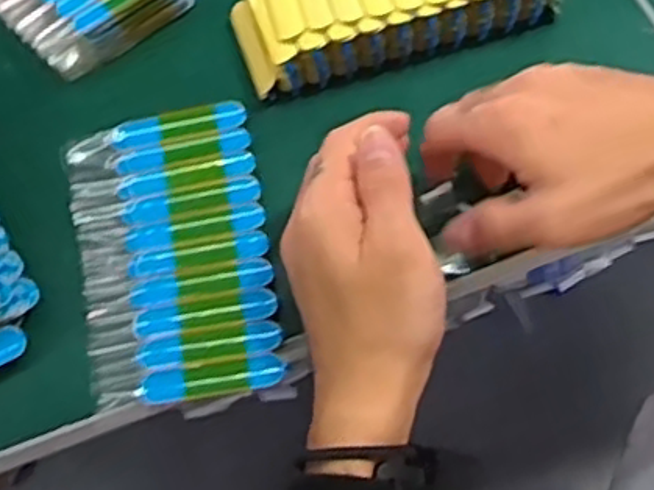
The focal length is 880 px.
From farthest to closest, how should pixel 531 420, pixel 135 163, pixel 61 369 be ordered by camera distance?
pixel 531 420 > pixel 135 163 > pixel 61 369

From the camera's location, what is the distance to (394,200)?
351 mm

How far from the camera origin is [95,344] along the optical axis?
40.7cm

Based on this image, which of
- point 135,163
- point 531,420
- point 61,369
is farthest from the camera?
point 531,420

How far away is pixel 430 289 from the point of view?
347 mm

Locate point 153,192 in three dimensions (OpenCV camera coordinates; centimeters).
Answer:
(-8.6, -2.6, 44.1)

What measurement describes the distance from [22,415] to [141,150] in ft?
0.462

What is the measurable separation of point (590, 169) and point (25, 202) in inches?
10.69

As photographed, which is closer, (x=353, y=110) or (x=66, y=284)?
(x=66, y=284)

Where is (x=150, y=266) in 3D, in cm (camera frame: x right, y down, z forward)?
(-8.4, 1.0, 42.3)

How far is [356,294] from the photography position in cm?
34.2

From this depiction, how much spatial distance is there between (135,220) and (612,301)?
0.912m

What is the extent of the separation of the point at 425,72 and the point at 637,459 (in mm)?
382

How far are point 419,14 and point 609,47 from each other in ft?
0.380

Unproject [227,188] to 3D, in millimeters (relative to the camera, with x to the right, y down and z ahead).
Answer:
(-49, -28, 437)

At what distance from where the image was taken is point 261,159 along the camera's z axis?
444mm

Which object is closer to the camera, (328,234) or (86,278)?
(328,234)

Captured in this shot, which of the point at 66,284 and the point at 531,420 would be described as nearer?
the point at 66,284

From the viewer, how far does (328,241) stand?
349mm

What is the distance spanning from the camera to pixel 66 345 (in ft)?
1.346

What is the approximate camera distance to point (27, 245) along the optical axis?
0.428 meters

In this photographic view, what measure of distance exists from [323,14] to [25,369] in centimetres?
22.3

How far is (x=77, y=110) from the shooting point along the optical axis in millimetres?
479
